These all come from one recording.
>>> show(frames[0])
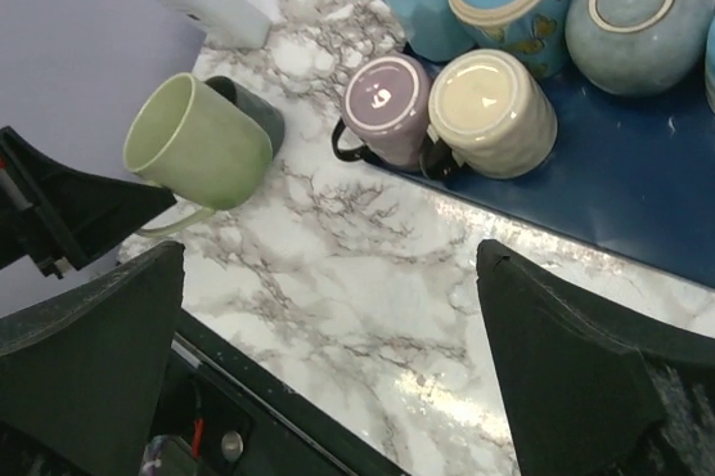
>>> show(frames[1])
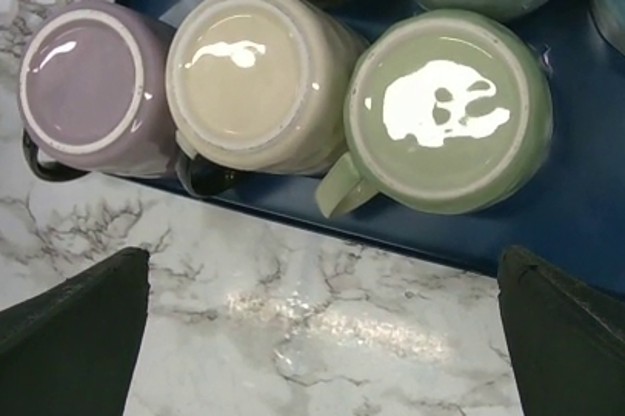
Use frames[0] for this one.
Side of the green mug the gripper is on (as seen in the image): right
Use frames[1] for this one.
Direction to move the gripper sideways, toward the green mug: right.
